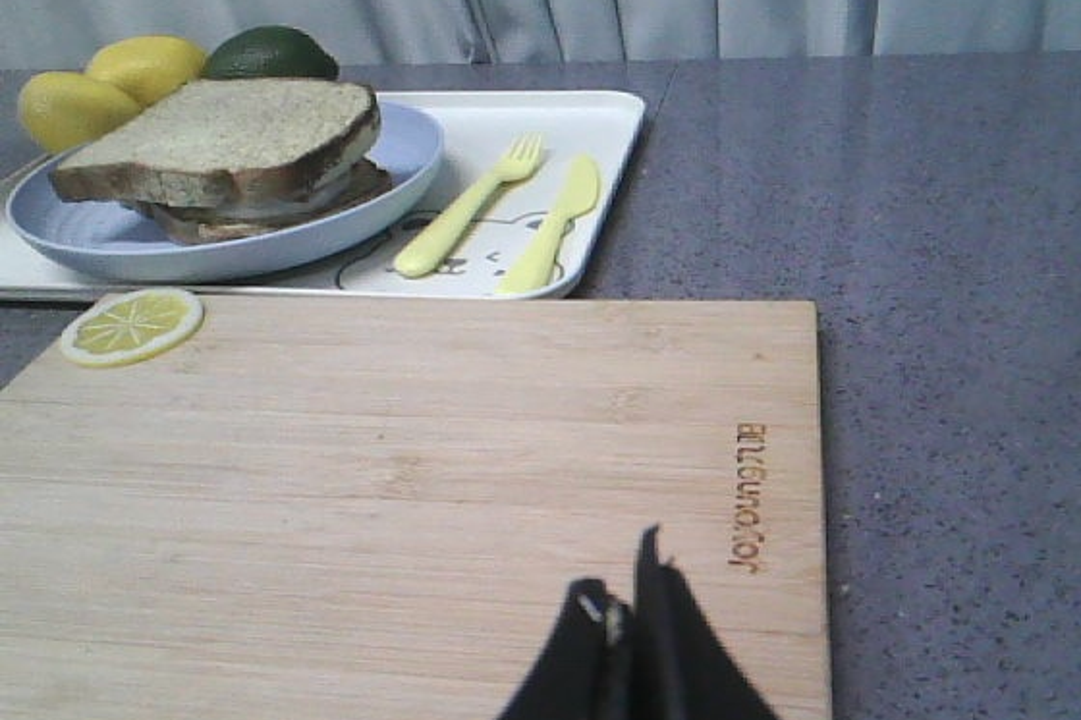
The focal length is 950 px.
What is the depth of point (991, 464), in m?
0.335
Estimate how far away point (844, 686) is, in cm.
26.7
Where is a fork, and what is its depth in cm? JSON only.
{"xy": [435, 240], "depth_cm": 48.4}
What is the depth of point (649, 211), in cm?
51.9
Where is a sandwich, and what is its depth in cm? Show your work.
Position in the image: (246, 157)
Edge pixels: (52, 186), (377, 132)
Size in the image = √((377 - 52)² + (186 - 132)²) = 329 px
Actual size ≈ 16.3 cm
Depth = focal length × actual size / size in the image = 950 × 16.3 / 329 = 47.1 cm
